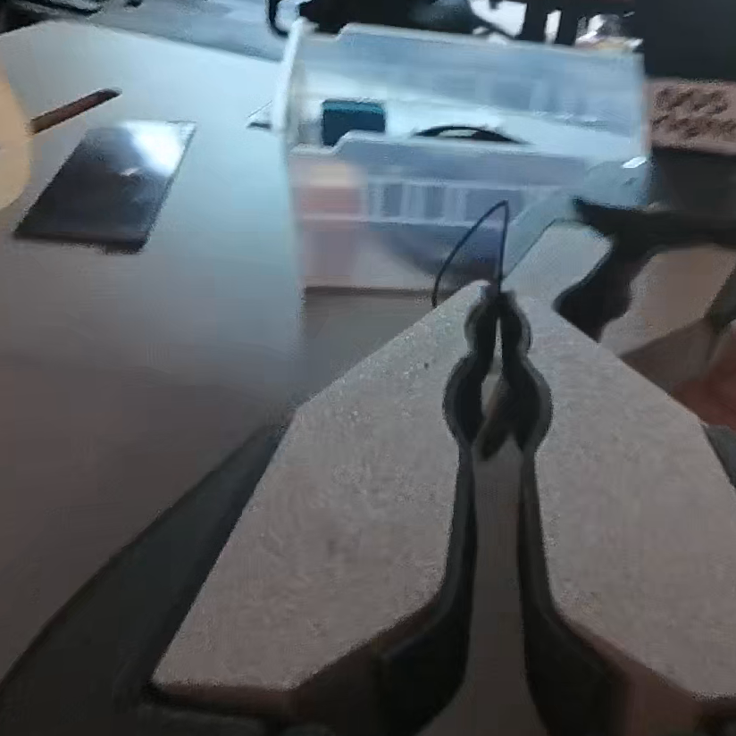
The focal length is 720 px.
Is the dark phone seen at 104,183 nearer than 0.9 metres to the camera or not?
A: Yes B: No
A
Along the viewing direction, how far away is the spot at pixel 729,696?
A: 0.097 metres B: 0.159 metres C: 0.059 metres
C
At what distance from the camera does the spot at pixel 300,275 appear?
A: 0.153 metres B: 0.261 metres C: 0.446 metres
C
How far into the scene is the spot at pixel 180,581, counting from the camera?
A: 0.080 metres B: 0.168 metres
A
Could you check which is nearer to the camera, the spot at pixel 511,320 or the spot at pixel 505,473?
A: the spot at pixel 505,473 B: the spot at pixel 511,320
B
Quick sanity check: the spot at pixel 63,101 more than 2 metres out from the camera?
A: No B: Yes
A
